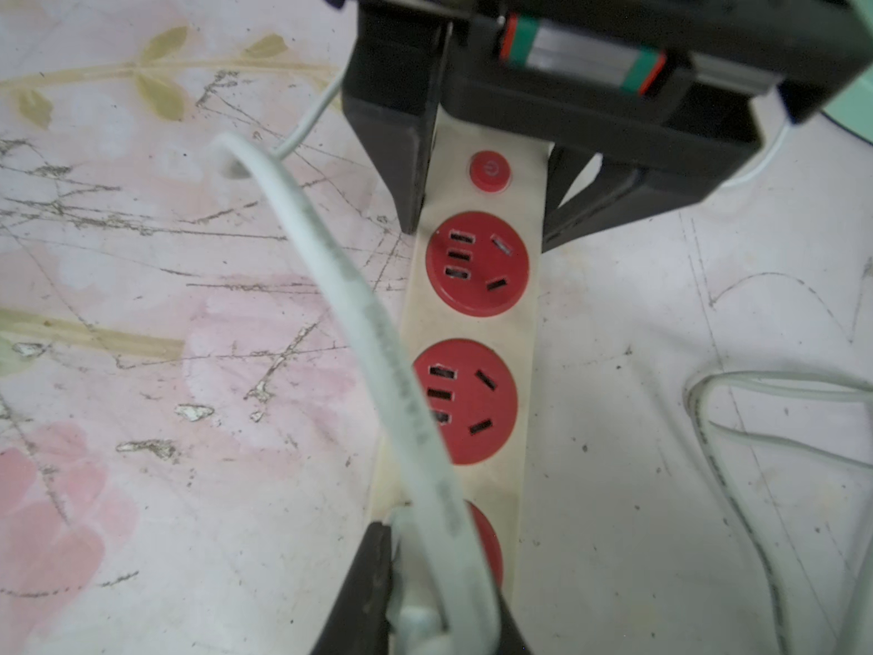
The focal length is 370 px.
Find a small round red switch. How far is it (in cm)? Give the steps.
Position in the image: (491, 170)
Opposite edges: (469, 171), (510, 171)
Apparent size = 510 - 469 = 41 px
True size ~ 1.5 cm
Distance from the camera = focal length * true size / apparent size = 370 * 1.5 / 41 = 13.5 cm
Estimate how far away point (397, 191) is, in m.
0.122
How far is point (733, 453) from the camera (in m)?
0.158
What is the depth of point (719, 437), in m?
0.158
